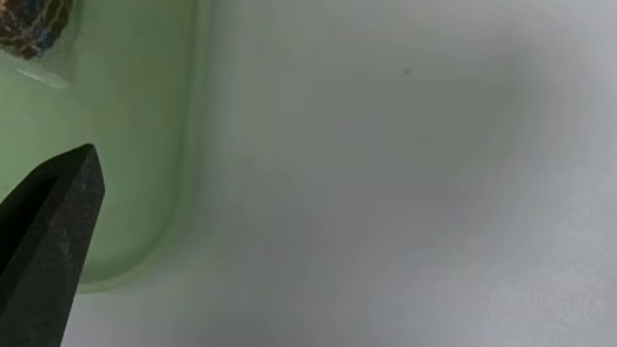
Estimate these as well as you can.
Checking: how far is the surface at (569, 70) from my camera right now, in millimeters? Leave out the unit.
211
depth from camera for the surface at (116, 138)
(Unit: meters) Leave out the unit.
0.23
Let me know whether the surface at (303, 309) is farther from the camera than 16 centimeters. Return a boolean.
true
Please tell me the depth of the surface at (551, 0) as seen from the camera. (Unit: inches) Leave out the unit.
8
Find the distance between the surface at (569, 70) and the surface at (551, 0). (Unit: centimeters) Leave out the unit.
2
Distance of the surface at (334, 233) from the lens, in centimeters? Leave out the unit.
22
